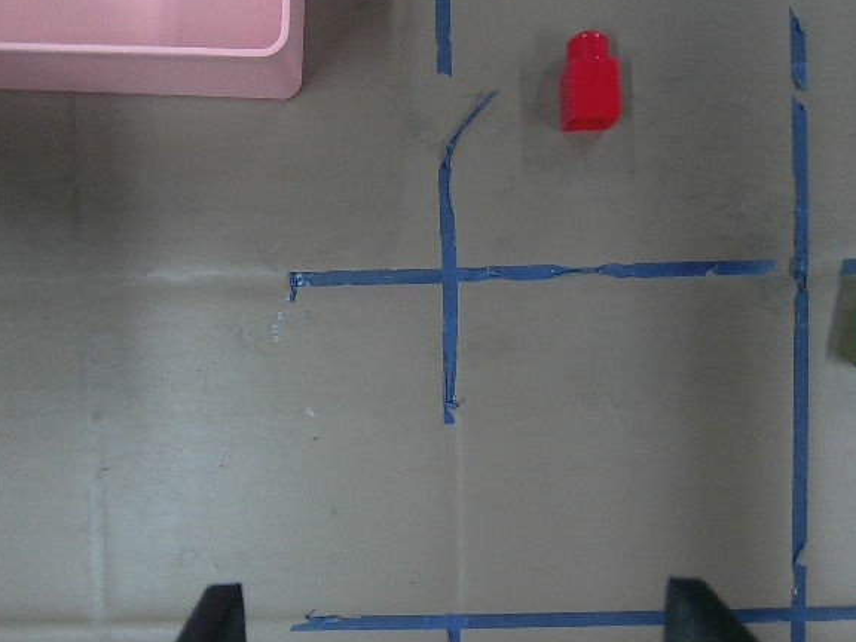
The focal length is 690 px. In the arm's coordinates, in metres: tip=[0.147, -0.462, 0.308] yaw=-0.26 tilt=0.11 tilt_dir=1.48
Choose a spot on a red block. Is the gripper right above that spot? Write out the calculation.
Red block: at (587, 82)
Spot straight below the gripper: (429, 440)
Error right in the picture ≈ 0.103 m
Error up in the picture ≈ 0.230 m
Picture right, in the arm's axes = (cos(yaw), sin(yaw)) = (cos(-0.26), sin(-0.26)) = (0.966, -0.257)
Picture up, in the arm's axes = (-sin(yaw), cos(yaw)) = (0.257, 0.966)
Move = error right × picture right + error up × picture up = 0.103 × (0.966, -0.257) + 0.230 × (0.257, 0.966) = (0.159, 0.196) m
New position = tip + move = (0.147, -0.462) + (0.159, 0.196) = (0.306, -0.266) m
Distance to move = √(0.159² + 0.196²) = 0.252 m
Lined up (within 0.02 m)? 0.252 ≥ 0.02, so no
